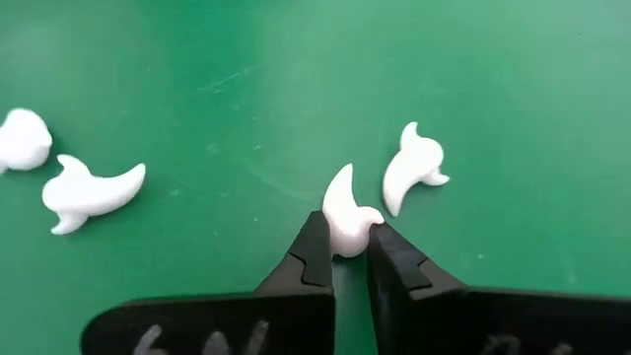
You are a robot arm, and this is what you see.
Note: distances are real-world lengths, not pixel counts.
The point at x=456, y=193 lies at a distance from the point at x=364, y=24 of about 103 mm.
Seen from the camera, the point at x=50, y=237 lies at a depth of 114 mm.
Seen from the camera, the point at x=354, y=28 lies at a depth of 169 mm.
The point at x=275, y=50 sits 159 mm from the camera.
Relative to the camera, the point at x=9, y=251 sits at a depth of 111 mm.
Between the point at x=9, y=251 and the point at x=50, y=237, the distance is 13 mm.
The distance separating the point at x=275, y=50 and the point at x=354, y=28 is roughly 45 mm.
